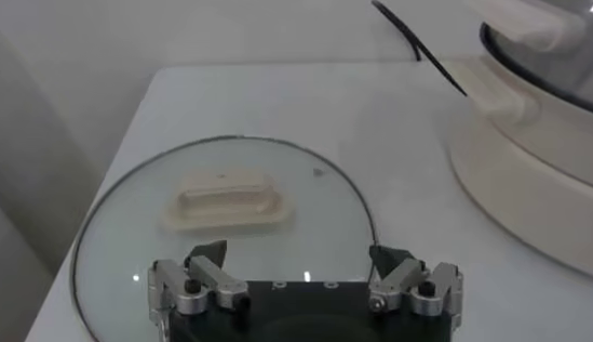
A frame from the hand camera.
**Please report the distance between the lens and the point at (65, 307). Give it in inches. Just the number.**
11.1

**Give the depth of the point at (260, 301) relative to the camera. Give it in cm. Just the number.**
14.8

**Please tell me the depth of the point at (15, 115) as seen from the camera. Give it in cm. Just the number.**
59.2

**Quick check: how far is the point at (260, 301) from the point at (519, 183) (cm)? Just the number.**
27.2

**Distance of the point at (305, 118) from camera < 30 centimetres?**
no

